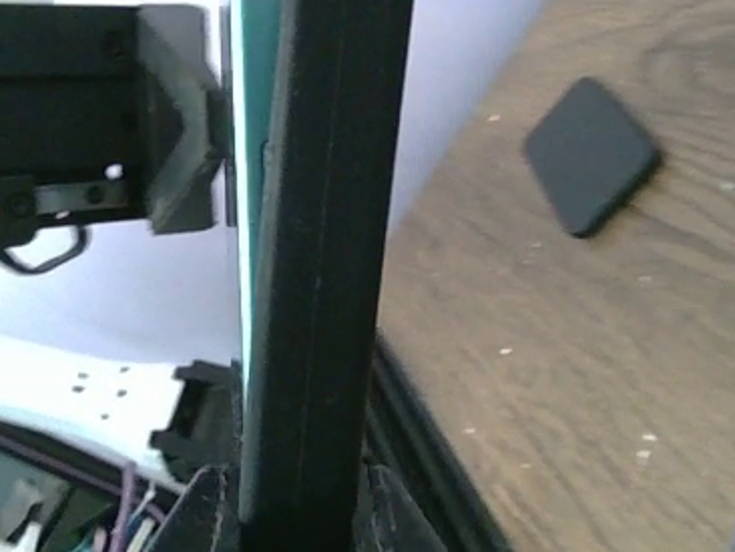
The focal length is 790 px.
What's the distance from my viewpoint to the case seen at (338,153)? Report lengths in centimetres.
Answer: 6.8 cm.
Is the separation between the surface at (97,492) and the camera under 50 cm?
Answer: No.
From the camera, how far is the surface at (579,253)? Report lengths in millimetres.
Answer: 496 mm.
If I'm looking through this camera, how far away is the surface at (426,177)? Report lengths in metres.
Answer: 0.824 m.
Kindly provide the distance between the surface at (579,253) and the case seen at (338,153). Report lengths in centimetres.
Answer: 44.8 cm.
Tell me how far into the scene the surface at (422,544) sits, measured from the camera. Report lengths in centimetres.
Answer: 7.5 cm.
